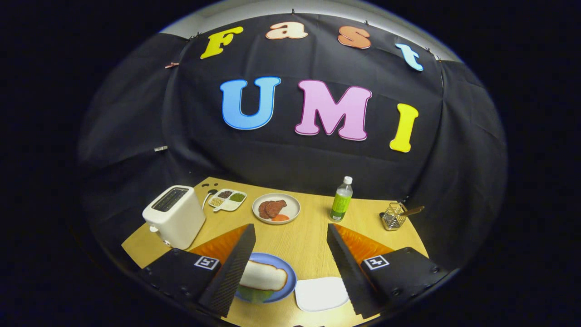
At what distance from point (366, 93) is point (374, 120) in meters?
0.157

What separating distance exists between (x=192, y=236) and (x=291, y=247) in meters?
0.334

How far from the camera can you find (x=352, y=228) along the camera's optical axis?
0.497 metres

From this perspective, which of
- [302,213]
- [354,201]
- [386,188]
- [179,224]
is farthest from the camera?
[386,188]

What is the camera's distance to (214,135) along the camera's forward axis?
29.78 inches

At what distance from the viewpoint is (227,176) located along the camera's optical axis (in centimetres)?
86.1

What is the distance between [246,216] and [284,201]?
18.4cm

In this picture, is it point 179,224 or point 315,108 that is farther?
point 315,108

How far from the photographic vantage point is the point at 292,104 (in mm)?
639

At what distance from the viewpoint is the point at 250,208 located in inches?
23.54

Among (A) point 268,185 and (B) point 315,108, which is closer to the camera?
(B) point 315,108

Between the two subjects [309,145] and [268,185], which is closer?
[309,145]

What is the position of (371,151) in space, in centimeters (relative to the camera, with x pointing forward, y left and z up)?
(68.5, -39.1, 10.5)

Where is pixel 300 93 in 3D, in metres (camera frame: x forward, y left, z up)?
(0.613, -0.025, 0.409)

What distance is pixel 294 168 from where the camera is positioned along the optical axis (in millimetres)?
768

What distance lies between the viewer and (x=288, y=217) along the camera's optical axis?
55.0cm

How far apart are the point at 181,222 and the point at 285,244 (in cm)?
33.8

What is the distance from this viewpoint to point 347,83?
0.565 m

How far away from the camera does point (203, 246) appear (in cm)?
8.7

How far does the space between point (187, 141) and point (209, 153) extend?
226 millimetres

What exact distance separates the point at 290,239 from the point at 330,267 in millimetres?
175

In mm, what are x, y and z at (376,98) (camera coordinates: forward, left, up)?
(576, -401, 403)

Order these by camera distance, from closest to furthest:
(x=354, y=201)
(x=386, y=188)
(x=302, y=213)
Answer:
(x=302, y=213)
(x=354, y=201)
(x=386, y=188)
